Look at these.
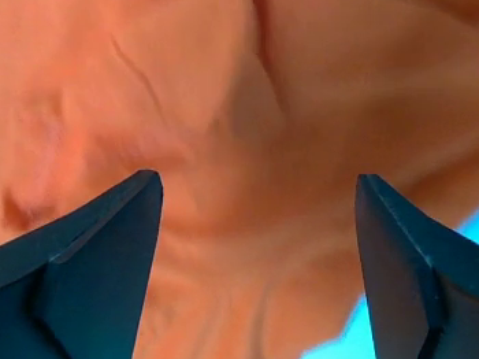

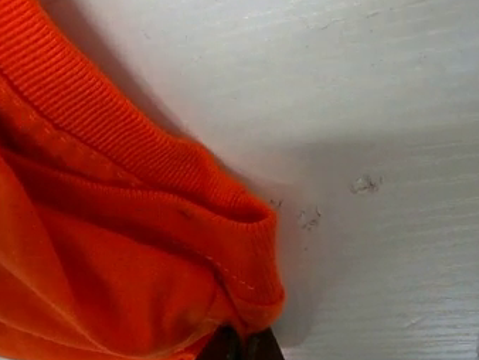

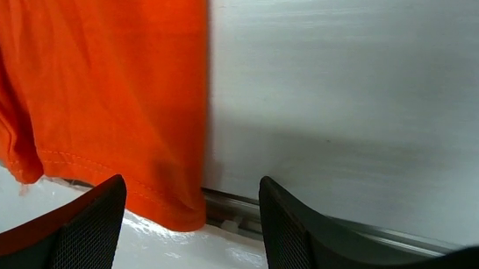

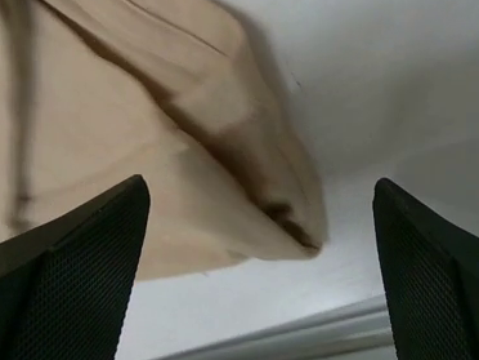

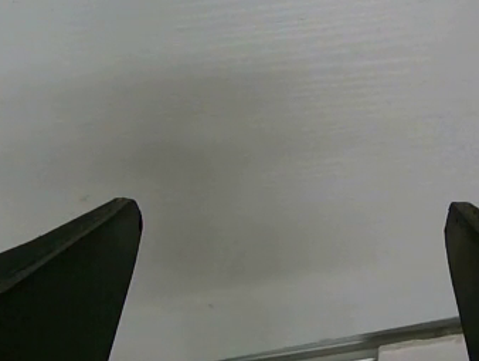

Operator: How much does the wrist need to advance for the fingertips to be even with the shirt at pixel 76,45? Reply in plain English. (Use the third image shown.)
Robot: Close to 47 mm.
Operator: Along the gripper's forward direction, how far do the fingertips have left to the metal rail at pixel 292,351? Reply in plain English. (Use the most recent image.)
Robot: 54 mm from the fingertips.
